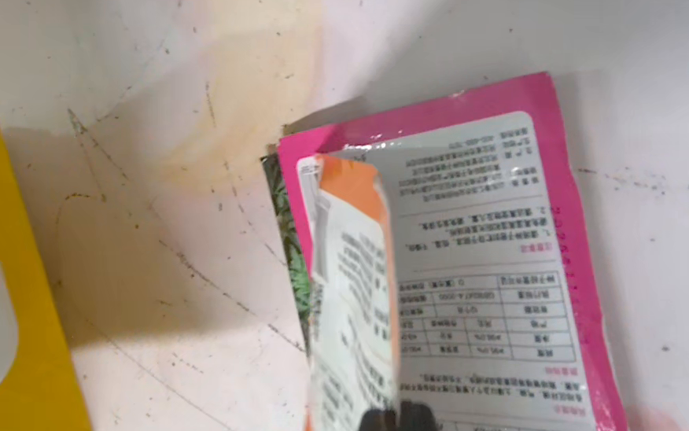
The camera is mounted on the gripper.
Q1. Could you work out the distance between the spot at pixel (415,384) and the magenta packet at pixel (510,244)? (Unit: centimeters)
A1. 6.3 centimeters

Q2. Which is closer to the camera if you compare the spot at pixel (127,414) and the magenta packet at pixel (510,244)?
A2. the magenta packet at pixel (510,244)

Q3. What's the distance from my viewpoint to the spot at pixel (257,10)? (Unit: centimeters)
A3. 20.5 centimeters

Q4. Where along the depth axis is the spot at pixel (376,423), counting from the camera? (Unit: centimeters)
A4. 9.3 centimeters

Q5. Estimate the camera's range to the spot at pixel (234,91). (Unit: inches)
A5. 8.7 inches

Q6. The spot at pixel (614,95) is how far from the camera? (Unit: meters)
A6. 0.142 meters

